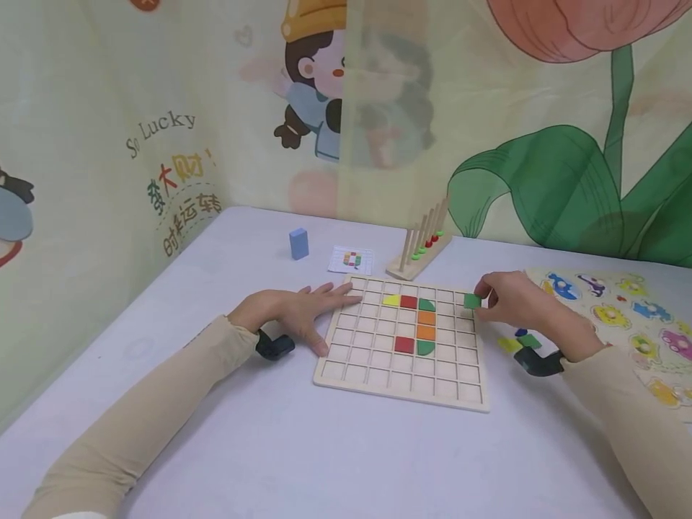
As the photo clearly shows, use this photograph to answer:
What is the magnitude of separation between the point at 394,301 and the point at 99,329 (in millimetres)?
451

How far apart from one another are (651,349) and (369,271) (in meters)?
0.443

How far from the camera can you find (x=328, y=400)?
1.363 ft

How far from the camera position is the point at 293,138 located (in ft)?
2.087

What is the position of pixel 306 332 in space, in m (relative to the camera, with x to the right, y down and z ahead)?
(-0.052, 0.109, 0.460)

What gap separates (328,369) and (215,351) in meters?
0.147

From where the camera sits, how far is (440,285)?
1.885 ft

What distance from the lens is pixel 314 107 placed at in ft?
1.927

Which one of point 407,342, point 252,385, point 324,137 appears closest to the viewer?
point 252,385

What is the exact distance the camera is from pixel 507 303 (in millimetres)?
418

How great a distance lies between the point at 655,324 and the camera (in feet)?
1.671

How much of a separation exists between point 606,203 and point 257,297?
63.4 centimetres

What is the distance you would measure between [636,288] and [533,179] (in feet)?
0.915

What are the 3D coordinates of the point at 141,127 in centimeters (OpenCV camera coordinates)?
(-35.5, -25.4, 61.5)

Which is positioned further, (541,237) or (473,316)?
(541,237)

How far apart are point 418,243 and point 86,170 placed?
531 mm

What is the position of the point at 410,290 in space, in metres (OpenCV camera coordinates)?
(0.108, 0.057, 0.561)

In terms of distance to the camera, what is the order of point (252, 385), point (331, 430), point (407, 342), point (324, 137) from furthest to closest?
point (324, 137) → point (407, 342) → point (252, 385) → point (331, 430)

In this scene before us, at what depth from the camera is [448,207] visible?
664 millimetres

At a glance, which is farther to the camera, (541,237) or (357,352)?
(541,237)

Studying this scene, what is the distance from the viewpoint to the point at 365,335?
0.487 m

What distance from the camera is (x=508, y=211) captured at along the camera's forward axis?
0.644m

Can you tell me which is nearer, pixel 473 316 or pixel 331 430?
pixel 331 430
